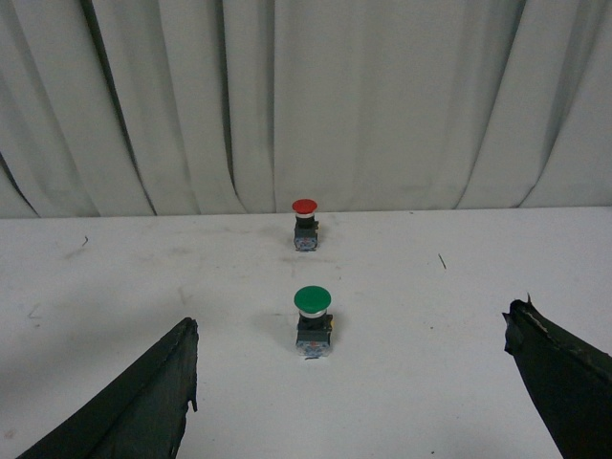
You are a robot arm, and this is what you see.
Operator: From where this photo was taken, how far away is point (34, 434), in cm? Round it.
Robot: Roughly 36 centimetres.
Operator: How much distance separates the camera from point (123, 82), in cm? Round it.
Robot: Depth: 57 centimetres.
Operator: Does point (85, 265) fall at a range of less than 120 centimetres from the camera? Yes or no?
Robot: yes
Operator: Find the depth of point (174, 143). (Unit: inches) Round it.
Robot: About 25 inches from the camera.
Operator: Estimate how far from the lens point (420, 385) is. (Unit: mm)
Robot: Point (420, 385) sits about 387 millimetres away.
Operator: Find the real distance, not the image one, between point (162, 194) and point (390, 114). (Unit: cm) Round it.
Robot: I'd say 42 centimetres.
